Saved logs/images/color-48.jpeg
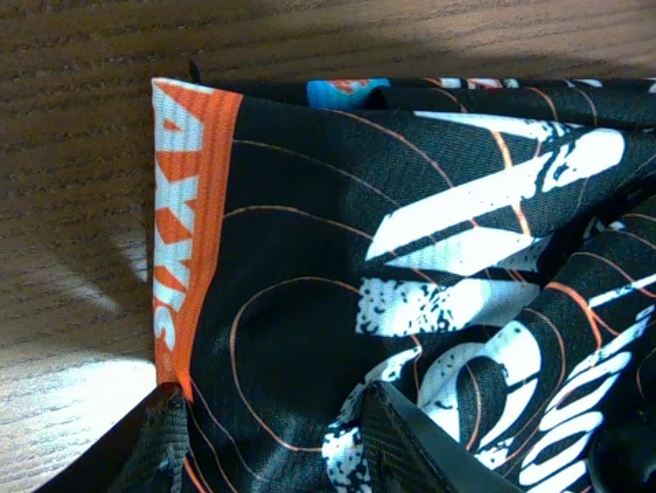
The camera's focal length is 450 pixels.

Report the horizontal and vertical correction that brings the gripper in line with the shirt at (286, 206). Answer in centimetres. 0.3 to the right, 4.3 up
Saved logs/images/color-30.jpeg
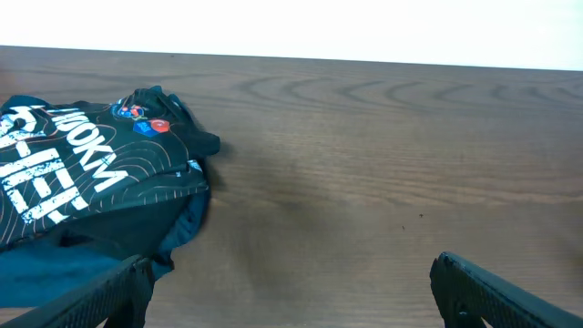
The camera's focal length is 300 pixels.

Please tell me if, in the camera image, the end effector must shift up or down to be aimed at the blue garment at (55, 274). down
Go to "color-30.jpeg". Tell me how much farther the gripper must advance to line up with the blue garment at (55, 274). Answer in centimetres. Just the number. 16.3
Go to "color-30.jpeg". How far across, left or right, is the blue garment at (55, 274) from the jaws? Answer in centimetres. 26.1 to the left
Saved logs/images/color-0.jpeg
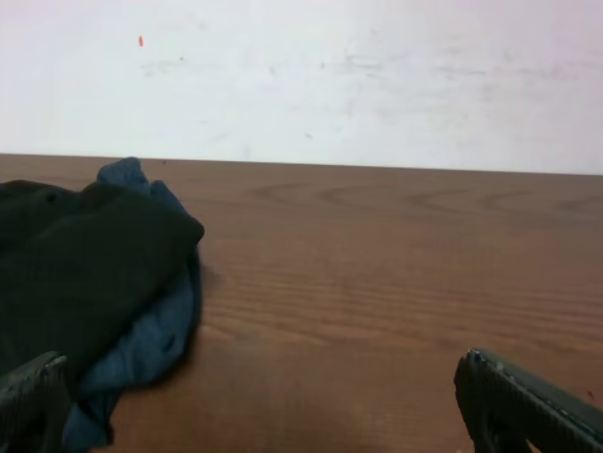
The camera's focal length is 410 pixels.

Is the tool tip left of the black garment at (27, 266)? no
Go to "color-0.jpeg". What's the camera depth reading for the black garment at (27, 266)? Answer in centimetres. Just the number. 24.1
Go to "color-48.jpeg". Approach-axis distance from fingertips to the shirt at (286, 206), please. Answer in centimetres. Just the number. 0.6
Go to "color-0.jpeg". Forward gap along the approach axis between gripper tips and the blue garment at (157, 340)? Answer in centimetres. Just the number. 12.4
